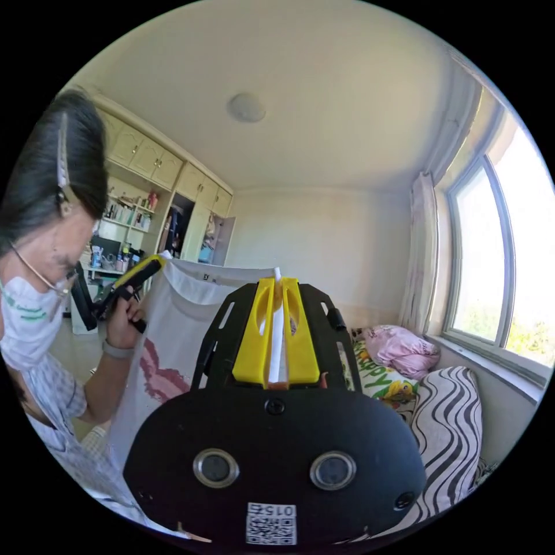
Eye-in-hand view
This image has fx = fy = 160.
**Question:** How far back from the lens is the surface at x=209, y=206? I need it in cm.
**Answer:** Estimated at 286.0 centimeters.

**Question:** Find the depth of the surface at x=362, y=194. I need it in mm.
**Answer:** Around 2401 millimeters.

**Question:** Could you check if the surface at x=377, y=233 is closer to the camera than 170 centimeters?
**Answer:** No

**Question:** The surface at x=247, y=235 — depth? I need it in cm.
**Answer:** Maybe 310.7 centimeters.

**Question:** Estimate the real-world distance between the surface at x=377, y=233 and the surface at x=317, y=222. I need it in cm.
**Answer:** I get 103.6 centimeters.

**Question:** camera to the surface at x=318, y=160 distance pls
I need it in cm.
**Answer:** Approximately 203.6 centimeters.

